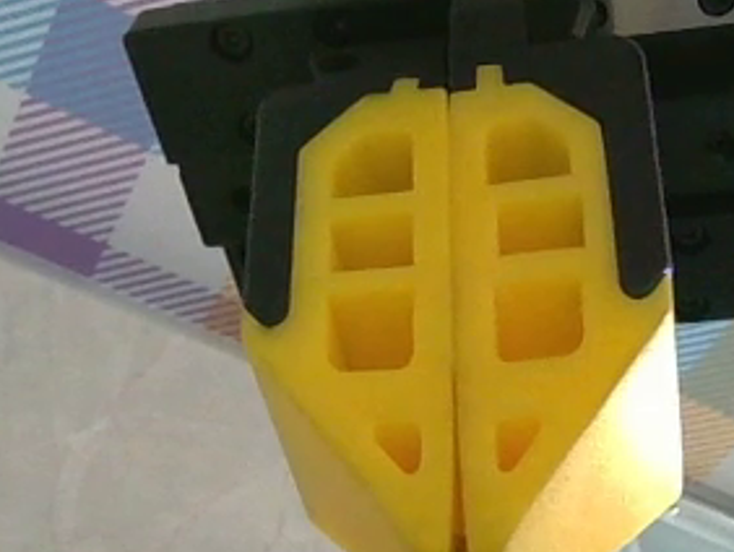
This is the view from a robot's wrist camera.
Prompt: How far off is the spot at pixel <482, 277> from whoever took this picture? [mm] Just the number.
Response: 117

Prompt: Do you think the spot at pixel <402, 102> or the spot at pixel <209, 50> is closer to the camera?
Response: spot at pixel <402, 102>

Prompt: Camera distance of the spot at pixel <485, 287>? [mm] Just the number.
Response: 116

Prompt: depth from camera for the spot at pixel <329, 493>
[mm] Just the number.
Response: 118

Prompt: From the spot at pixel <329, 493>, how far is the spot at pixel <485, 287>? [mm] Just the number.
Response: 29

